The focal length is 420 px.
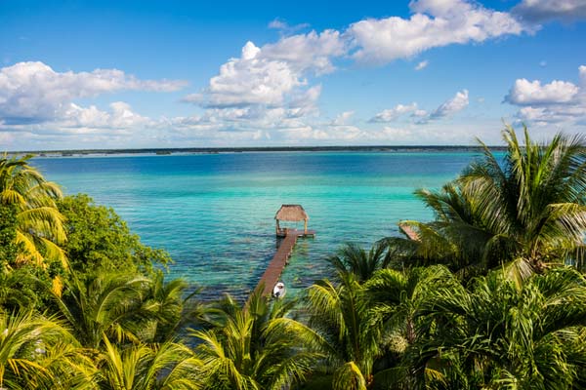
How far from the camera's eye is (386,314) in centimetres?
788

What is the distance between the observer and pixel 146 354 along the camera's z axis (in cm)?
730

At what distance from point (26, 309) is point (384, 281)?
7.57 meters

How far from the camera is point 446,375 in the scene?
16.8 feet

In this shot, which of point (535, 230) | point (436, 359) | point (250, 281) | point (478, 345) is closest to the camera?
point (478, 345)

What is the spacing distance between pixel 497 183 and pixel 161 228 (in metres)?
30.9

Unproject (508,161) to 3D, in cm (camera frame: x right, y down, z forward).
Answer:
(485, -76, 939)

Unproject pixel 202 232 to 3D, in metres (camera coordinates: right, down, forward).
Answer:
(-7.35, 3.06, 33.94)

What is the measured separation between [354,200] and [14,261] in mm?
43098

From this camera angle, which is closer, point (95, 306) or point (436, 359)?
point (436, 359)

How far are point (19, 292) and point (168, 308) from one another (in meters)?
3.36

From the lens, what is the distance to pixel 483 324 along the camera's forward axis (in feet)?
15.8

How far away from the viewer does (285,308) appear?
9594 mm

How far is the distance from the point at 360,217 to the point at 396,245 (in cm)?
2792

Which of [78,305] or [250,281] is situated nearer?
[78,305]

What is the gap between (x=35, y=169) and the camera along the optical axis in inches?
535

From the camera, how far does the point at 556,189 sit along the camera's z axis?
8898 millimetres

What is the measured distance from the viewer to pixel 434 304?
5.32 meters

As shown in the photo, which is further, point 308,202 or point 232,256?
point 308,202

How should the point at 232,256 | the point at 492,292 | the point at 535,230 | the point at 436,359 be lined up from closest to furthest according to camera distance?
the point at 492,292, the point at 436,359, the point at 535,230, the point at 232,256

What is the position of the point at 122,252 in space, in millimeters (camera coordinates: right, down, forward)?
(-6177, 2071, 15109)

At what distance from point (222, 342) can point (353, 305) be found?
116 inches

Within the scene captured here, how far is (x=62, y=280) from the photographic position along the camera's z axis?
11117 millimetres
